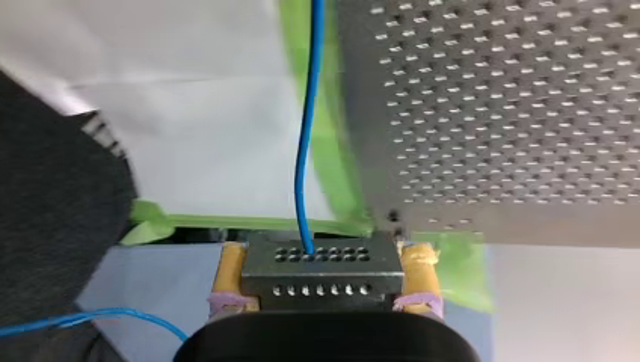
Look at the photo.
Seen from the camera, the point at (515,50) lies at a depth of 13 inches.
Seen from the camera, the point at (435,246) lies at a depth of 20 inches.
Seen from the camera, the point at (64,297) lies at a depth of 19 inches.
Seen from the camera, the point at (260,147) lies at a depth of 18 inches.
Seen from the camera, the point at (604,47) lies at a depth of 12 inches.
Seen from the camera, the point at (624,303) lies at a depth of 20 inches.
